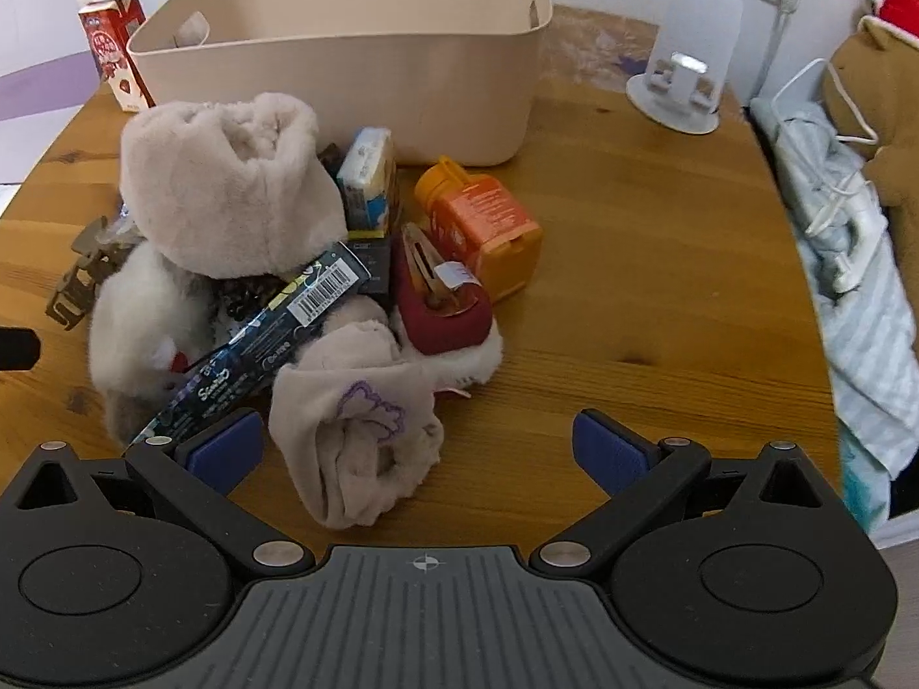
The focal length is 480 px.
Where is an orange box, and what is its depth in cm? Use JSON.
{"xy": [487, 234], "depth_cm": 24.7}
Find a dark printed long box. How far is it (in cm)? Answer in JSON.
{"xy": [260, 345], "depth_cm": 22.1}
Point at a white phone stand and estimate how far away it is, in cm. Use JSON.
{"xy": [686, 72], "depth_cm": 32.6}
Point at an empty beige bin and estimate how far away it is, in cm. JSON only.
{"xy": [364, 98], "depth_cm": 30.1}
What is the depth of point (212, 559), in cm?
5.2
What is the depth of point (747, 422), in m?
0.24
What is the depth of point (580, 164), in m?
0.35
